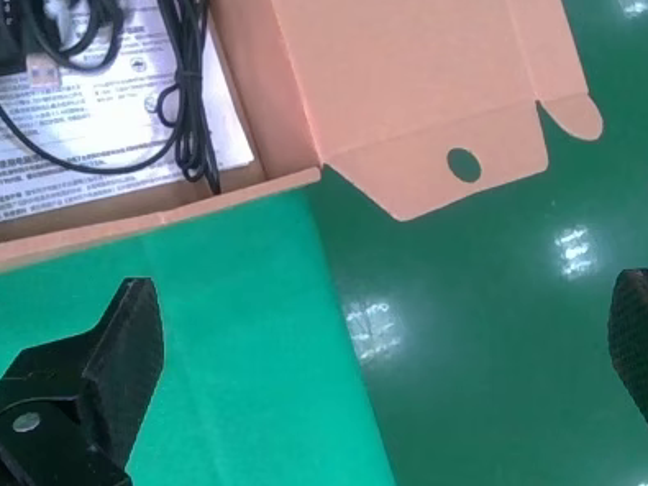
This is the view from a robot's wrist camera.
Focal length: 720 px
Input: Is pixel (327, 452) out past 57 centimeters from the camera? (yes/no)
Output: no
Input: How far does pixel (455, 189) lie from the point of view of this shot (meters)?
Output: 0.410 meters
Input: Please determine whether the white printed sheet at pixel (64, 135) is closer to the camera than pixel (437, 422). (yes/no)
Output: yes
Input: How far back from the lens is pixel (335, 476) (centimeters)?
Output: 41.7 centimeters
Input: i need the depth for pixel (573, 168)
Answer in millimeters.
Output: 600 millimeters
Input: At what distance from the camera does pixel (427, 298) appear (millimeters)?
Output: 485 millimeters
